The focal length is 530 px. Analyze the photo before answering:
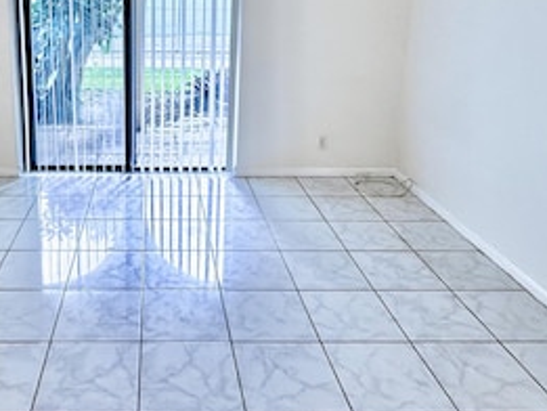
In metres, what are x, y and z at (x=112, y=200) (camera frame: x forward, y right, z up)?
(3.71, -1.16, 0.04)

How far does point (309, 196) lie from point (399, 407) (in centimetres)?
196

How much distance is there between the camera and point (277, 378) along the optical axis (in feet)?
7.62

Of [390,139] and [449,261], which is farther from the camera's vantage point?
[390,139]

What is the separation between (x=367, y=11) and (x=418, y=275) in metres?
1.97

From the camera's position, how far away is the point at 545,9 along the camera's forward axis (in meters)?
2.72

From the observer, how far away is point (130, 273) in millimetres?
2873

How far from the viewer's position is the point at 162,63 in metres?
3.86

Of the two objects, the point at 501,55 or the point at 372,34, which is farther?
the point at 372,34

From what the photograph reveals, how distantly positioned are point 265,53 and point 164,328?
7.41ft

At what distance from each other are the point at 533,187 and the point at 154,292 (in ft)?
6.40

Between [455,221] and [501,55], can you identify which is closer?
[501,55]

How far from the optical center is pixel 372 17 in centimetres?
402

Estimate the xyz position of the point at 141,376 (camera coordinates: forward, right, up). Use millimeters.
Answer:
(2218, -542, -645)

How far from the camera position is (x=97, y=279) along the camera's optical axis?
2786mm

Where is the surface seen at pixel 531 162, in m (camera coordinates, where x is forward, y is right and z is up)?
(2.98, 1.23, 0.26)

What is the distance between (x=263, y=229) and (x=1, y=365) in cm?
176

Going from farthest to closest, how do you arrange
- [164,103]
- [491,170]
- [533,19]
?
[164,103]
[491,170]
[533,19]

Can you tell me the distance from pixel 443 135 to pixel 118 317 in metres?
2.42

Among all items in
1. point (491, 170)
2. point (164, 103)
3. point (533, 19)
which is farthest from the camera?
point (164, 103)

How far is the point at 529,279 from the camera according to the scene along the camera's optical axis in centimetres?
314

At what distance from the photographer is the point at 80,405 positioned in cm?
204

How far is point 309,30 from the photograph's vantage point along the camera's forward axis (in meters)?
3.96
